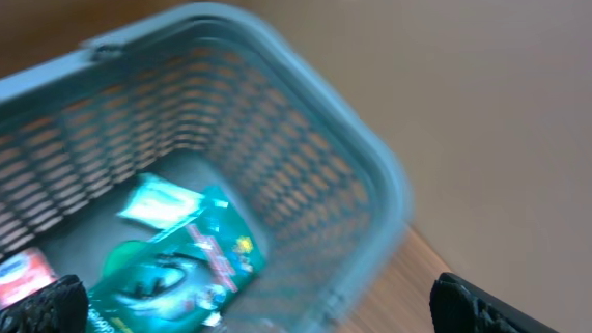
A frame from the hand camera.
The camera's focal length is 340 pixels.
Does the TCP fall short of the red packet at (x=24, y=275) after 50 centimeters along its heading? No
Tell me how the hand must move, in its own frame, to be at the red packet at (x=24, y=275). 10.7 inches to the left, then 7.9 inches down, then 8.7 inches forward
